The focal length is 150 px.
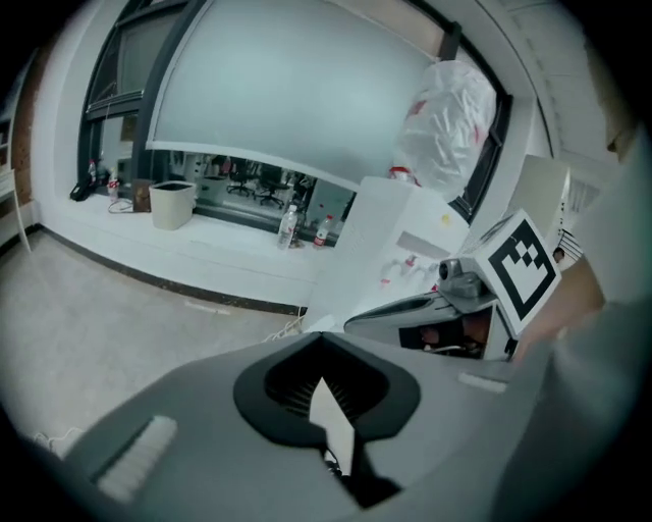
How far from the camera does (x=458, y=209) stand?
1016mm

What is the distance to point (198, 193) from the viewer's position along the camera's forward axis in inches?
32.74

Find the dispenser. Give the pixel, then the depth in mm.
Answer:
[392, 240], 348 mm

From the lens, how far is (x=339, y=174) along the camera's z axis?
34.45 inches

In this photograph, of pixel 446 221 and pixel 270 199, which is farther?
pixel 270 199

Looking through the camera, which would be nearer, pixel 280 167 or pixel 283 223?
pixel 283 223

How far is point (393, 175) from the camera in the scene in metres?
0.39

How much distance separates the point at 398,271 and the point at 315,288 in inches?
18.03

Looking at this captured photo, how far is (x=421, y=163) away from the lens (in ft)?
1.10

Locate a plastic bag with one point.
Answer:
(448, 118)

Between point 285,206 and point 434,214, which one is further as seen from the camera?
point 285,206

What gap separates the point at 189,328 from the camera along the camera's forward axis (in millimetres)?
587

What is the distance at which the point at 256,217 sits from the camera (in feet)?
2.90

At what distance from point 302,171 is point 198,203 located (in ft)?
2.24

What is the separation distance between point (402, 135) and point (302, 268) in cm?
65.6

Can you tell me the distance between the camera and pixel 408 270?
16.31 inches

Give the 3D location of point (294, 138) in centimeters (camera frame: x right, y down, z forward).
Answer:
(-14.4, -66.3, 72.1)

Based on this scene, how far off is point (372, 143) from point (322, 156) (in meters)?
0.32

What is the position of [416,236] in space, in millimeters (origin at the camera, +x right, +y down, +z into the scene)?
(238, -56, 349)
